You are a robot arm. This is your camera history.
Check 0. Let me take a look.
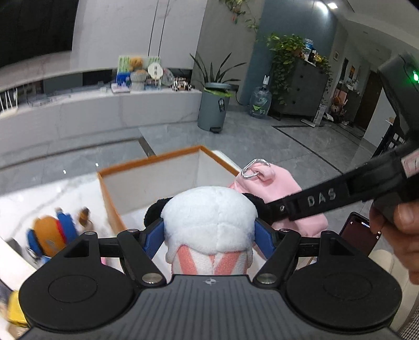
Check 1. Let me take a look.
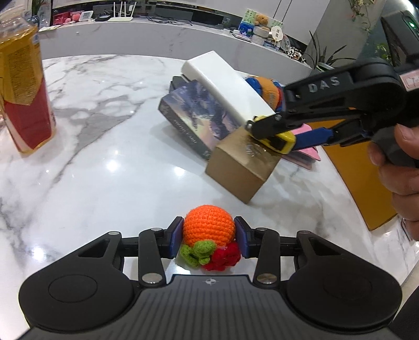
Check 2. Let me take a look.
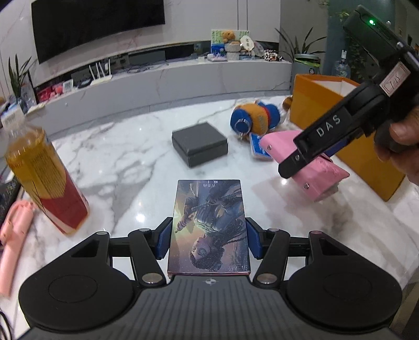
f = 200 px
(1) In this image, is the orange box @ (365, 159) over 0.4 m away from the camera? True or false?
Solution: false
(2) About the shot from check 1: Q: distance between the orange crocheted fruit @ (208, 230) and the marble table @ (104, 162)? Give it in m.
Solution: 0.13
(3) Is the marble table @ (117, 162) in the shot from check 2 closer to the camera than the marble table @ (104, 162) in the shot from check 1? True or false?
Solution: false
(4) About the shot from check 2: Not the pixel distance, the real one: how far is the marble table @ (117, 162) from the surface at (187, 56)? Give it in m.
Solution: 1.66
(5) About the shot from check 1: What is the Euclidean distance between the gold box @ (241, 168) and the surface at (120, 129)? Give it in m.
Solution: 0.15
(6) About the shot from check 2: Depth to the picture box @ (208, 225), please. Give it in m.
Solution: 0.13
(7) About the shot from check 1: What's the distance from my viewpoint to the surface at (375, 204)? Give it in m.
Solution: 0.22
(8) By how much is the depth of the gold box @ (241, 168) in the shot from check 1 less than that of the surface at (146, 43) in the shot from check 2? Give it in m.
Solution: 1.18
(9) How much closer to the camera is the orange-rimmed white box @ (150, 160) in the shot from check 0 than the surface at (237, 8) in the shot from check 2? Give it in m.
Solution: 0.99
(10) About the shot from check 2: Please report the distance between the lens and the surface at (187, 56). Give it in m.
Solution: 1.59
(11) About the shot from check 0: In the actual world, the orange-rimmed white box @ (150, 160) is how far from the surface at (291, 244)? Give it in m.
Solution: 0.28
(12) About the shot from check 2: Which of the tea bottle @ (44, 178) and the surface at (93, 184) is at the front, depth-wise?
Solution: tea bottle @ (44, 178)
